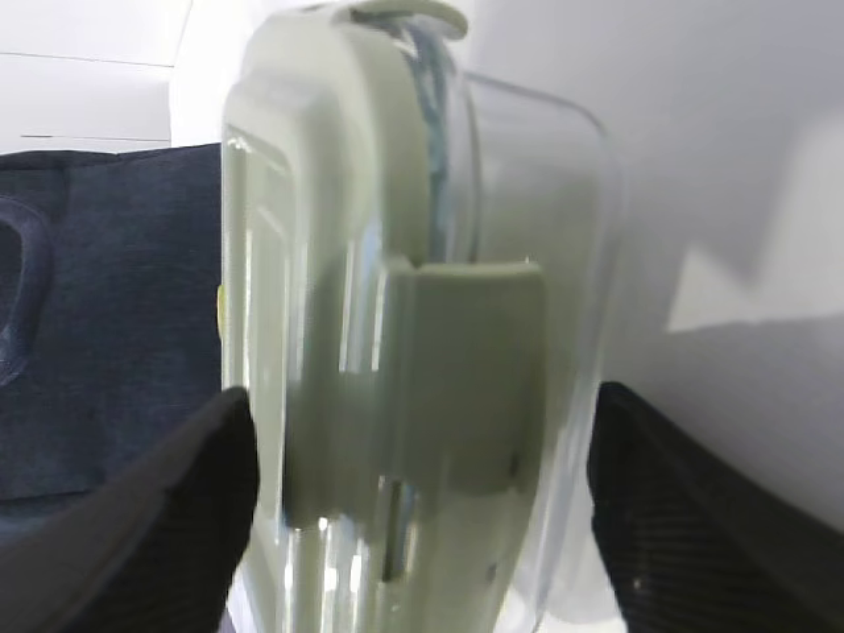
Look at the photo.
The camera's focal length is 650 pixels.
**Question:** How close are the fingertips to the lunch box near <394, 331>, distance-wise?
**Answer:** 1.5 in

